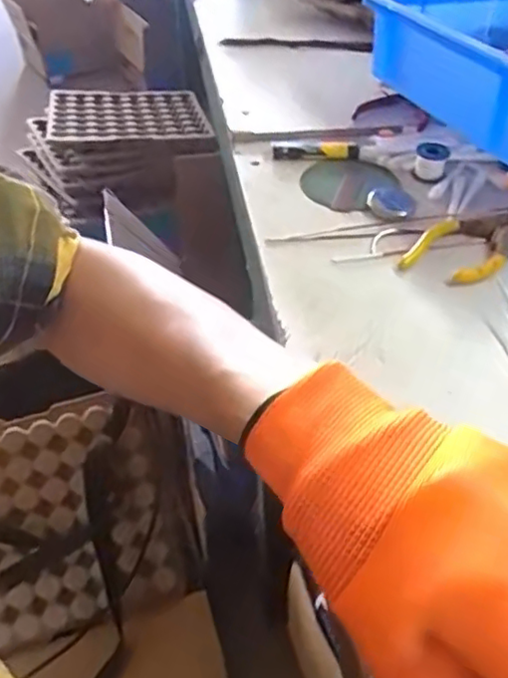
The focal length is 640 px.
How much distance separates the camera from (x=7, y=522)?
0.86m

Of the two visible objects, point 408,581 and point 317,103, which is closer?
point 408,581

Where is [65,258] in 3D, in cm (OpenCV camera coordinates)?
(-10.7, -4.6, 36.9)

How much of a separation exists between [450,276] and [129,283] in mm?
222

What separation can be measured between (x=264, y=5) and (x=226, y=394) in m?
0.89

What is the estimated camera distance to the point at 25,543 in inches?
33.14

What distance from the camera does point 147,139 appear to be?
1.14 metres

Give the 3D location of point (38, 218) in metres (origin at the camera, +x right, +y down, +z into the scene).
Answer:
(-0.117, -0.066, 0.354)

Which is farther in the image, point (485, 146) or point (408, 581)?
point (485, 146)

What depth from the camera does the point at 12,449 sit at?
0.87m

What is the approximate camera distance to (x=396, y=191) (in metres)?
0.52

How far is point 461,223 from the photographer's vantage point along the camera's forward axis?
1.570ft

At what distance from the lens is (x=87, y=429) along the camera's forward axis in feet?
2.88

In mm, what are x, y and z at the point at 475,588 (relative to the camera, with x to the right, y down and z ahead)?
(66, 74, 188)

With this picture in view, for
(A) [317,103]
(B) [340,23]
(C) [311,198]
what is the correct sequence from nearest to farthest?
(C) [311,198], (A) [317,103], (B) [340,23]

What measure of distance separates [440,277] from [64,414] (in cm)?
59.9

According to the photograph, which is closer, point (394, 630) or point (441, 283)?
point (394, 630)

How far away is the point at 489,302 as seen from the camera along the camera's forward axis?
0.42 metres

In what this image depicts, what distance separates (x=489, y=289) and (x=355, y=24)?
51.6 centimetres

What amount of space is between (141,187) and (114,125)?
131 millimetres

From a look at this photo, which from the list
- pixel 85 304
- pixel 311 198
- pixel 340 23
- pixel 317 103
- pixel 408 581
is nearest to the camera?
pixel 408 581

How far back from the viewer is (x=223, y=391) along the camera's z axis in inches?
11.23

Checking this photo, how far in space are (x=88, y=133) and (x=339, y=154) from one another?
723mm
